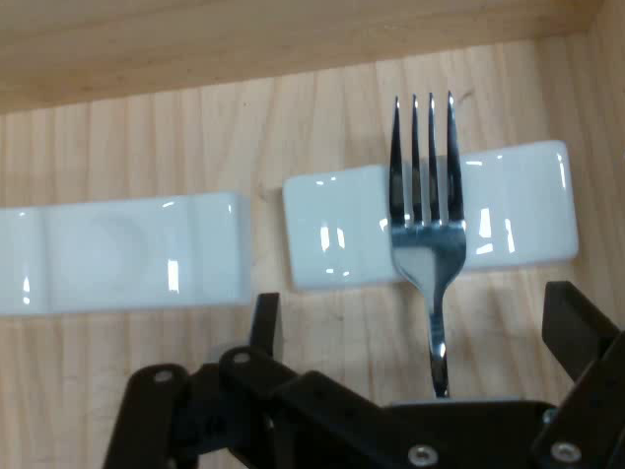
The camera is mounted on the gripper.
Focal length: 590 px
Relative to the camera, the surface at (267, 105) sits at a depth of 25 cm.
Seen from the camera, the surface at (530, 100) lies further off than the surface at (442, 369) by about 3 cm.
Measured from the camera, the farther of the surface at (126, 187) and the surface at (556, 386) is the surface at (126, 187).
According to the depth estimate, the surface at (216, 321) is 23 cm from the camera.
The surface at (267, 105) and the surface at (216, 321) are 9 cm apart.
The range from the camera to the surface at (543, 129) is 23 cm.
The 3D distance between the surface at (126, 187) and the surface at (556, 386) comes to 18 cm.
